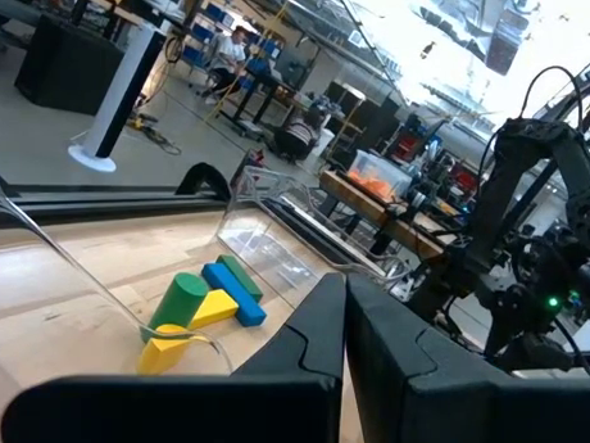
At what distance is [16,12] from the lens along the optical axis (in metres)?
2.88

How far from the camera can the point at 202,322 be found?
1.298 ft

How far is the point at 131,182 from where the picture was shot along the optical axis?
9.222ft

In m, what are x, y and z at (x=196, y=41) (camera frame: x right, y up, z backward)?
(-1.073, 1.965, -4.575)

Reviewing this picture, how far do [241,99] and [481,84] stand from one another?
2551mm

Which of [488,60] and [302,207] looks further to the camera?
[488,60]

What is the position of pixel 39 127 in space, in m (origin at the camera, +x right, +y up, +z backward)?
(-1.667, 0.610, -2.747)

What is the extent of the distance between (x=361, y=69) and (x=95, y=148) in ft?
9.44

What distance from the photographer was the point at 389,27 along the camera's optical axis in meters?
4.31

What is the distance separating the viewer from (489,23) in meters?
3.94

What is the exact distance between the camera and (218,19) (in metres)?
4.49

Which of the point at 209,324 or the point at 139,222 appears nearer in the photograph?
the point at 209,324

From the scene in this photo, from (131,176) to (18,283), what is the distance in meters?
2.76

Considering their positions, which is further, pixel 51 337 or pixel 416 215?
pixel 416 215

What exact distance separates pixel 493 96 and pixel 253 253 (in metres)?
4.32

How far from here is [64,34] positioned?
285.1cm

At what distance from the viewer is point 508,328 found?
577 mm

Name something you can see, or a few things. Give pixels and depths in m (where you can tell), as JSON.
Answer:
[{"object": "yellow bar", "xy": [159, 355], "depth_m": 0.308}, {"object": "clear bin wall", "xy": [49, 256]}, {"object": "blue bar", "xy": [245, 308], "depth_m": 0.443}, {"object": "green round block", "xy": [181, 299], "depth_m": 0.326}]
